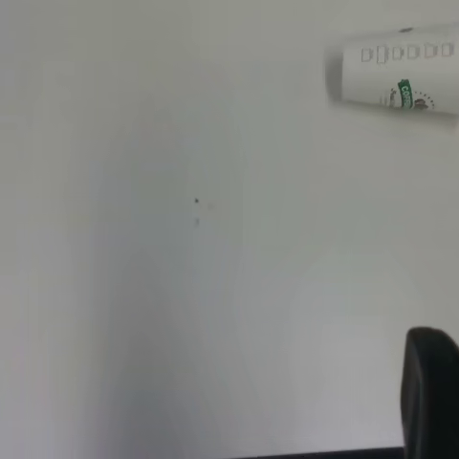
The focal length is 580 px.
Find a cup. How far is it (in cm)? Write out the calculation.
Pixel: (412, 67)
Edge pixels: (405, 109), (413, 27)
Size in pixels = sqrt((413 - 405)^2 + (109 - 27)^2) = 82 px
True size: about 7.4 cm
Distance = focal length * true size / size in pixels = 580 * 7.4 / 82 = 52.3 cm
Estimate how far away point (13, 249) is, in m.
0.55
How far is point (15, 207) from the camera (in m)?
0.56
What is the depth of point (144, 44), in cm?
60.9
